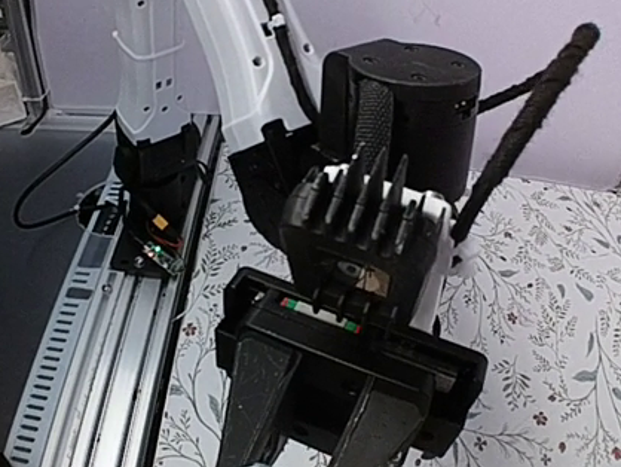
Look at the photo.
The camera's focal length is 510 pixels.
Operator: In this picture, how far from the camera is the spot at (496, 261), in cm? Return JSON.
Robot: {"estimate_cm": 62}
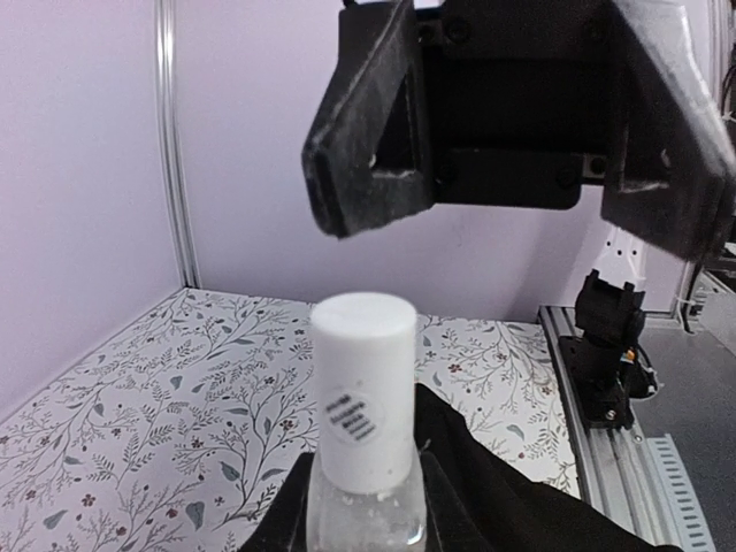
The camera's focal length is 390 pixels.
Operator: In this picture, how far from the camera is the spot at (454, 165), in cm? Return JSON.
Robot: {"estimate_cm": 12}
